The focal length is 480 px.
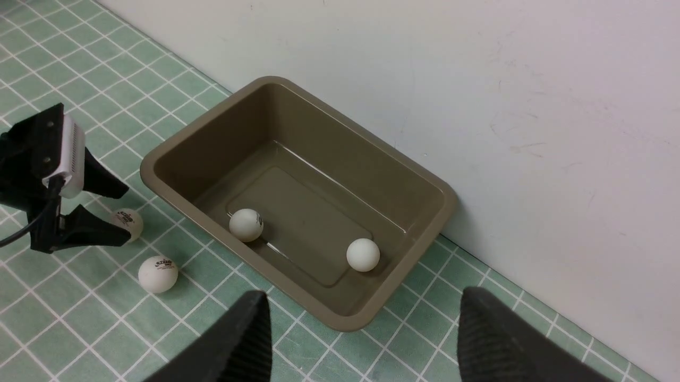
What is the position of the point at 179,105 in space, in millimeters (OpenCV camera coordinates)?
(-247, -136, 699)

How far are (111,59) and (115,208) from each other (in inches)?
10.83

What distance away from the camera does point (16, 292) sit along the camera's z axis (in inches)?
20.25

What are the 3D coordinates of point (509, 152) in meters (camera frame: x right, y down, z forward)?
(0.162, -0.049, 0.492)

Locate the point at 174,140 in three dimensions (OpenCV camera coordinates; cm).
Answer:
(-20.0, -6.8, 55.0)

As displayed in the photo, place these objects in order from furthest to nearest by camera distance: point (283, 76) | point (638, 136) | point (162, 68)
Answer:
point (162, 68) > point (283, 76) > point (638, 136)

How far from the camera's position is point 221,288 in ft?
1.811

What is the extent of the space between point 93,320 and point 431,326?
14.55 inches

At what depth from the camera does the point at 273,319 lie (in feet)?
1.774

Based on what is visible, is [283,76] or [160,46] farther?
[160,46]

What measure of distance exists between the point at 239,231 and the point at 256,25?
259 millimetres

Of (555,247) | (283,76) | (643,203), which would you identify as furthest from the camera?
(283,76)

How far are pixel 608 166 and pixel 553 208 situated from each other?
8.1 centimetres

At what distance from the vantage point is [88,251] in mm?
553

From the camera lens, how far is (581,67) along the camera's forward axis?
394 millimetres

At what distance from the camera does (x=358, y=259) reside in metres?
0.566

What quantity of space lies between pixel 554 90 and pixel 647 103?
0.071m

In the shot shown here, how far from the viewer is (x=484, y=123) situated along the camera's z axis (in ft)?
1.600

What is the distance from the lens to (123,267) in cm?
54.8

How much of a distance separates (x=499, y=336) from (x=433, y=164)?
0.490 meters

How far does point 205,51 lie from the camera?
2.321 ft

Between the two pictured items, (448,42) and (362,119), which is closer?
(448,42)

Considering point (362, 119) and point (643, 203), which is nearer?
point (643, 203)
